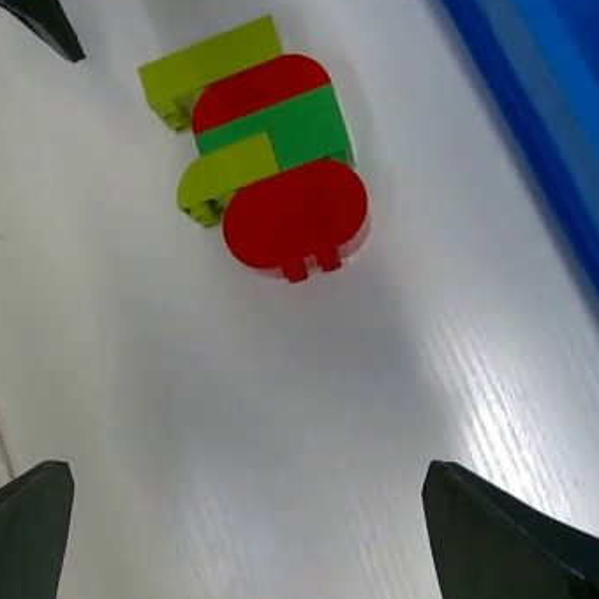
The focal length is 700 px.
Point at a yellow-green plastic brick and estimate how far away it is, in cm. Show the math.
Pixel: (217, 175)
Opposite edges: (183, 211), (268, 139)
Size in pixels = √((268 − 183)² + (211 − 139)²) = 111 px
True size ≈ 4.8 cm
Depth = focal length × true size / size in pixels = 700 × 4.8 / 111 = 30.3 cm
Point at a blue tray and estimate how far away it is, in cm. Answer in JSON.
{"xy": [525, 25], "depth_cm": 22.3}
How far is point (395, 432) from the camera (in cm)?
31.4
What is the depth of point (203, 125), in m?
0.302
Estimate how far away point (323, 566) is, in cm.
32.2
